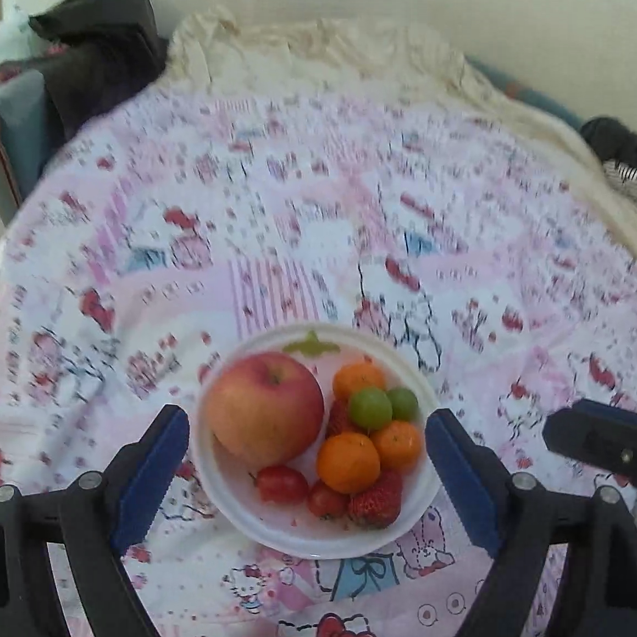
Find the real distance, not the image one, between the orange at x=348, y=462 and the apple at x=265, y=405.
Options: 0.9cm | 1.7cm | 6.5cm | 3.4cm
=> 6.5cm
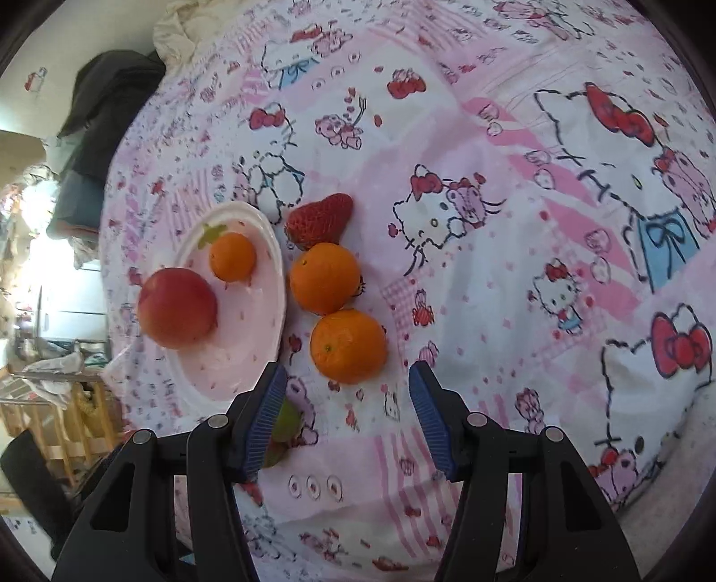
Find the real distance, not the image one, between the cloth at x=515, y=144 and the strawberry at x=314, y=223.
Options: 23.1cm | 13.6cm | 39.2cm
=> 13.6cm
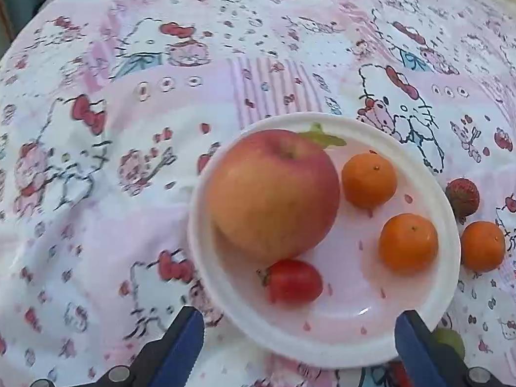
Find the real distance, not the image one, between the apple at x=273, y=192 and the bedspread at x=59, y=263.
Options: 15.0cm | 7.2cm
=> 15.0cm
